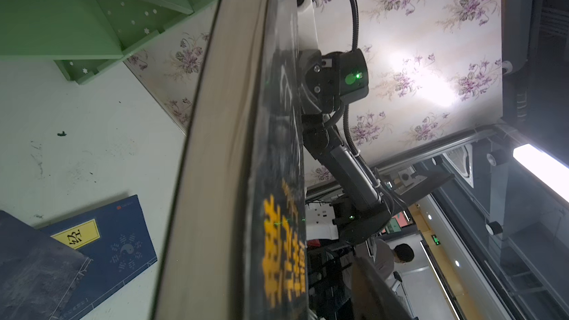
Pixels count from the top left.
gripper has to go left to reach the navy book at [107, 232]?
yes
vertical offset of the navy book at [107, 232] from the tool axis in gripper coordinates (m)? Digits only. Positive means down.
0.216
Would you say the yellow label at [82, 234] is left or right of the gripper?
left
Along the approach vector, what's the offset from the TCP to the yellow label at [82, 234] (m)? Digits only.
0.190
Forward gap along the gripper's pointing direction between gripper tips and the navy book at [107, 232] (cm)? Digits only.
21.2
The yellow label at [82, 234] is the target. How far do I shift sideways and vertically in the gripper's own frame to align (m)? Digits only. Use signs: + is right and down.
(-0.330, 0.193)
